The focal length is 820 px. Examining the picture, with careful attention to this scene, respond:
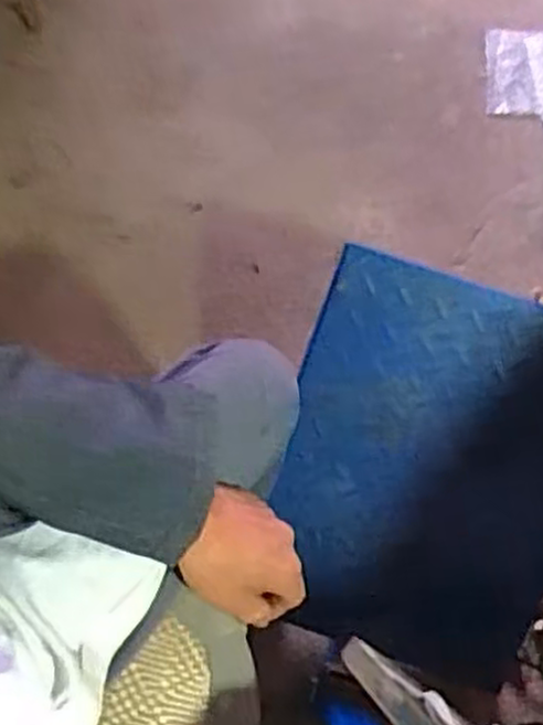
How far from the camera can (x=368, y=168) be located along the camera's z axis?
1.376 metres

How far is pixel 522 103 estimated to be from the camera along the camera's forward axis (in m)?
1.378

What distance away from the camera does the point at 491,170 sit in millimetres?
1309

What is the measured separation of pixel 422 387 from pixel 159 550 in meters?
0.430

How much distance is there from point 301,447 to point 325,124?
2.226ft

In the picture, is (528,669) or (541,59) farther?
(541,59)

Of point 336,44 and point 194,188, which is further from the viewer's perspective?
point 336,44

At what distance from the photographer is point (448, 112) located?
132.7 centimetres

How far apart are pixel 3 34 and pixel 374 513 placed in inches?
37.80

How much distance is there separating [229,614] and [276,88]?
104.1 centimetres

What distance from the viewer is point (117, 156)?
124.6 cm

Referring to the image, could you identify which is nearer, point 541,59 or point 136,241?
point 136,241

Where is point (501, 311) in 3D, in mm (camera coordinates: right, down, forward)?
(246, -55, 872)

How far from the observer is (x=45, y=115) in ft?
4.115

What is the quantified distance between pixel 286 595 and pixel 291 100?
0.993 m

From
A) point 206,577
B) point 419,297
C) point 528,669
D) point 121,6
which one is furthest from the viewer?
point 121,6

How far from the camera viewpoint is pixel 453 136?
130.8cm

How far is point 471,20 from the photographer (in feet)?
4.873

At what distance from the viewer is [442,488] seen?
2.999 ft

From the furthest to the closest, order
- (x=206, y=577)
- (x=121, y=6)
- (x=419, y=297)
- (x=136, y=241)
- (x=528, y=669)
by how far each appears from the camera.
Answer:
(x=121, y=6) > (x=136, y=241) > (x=528, y=669) > (x=419, y=297) > (x=206, y=577)

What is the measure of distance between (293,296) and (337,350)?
34.0cm

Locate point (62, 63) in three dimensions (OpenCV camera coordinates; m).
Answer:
(-0.337, -0.482, 1.294)

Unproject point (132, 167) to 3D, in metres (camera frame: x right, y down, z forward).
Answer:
(-0.213, -0.302, 1.246)
